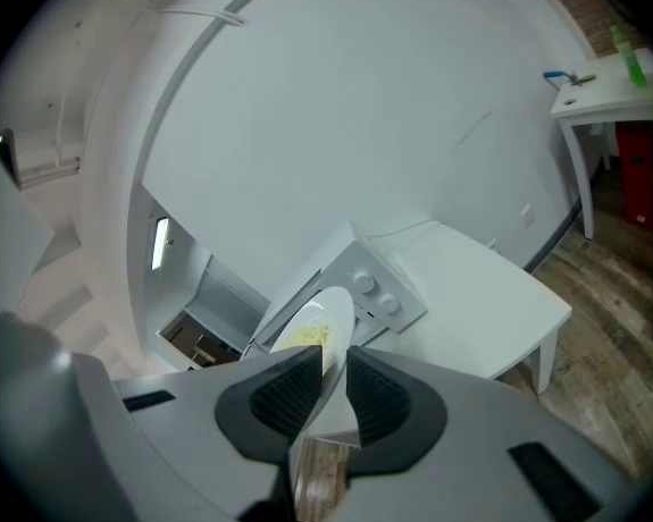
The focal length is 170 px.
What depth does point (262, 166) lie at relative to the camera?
2.140 feet

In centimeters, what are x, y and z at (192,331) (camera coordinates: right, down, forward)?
(-325.8, 168.8, 341.0)

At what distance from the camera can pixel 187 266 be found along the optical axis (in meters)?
3.21

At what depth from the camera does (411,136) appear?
0.54m

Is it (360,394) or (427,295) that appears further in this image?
(427,295)

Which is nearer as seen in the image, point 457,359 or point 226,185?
point 457,359

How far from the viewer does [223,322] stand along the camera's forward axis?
12.971ft

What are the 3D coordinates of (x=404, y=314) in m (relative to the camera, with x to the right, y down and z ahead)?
(0.180, 0.124, 0.364)

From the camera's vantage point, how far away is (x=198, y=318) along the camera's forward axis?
11.892 ft

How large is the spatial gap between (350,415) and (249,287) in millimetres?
3642

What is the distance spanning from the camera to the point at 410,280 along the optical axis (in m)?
0.50

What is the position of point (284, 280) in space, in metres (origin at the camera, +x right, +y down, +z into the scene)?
(-0.219, 0.103, 0.882)

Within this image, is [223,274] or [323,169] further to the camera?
[223,274]

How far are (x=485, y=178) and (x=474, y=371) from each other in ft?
2.56

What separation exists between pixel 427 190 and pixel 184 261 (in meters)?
4.25

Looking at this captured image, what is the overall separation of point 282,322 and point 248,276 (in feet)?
1.84

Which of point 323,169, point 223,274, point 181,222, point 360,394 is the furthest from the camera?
point 223,274

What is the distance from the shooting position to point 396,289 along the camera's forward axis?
0.34 meters

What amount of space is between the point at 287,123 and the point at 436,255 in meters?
0.73

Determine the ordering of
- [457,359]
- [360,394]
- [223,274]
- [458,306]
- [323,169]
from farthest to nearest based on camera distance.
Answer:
1. [223,274]
2. [323,169]
3. [458,306]
4. [457,359]
5. [360,394]

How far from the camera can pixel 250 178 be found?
680 mm

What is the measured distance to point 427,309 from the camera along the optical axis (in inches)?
14.38

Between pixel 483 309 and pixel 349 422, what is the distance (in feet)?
1.30
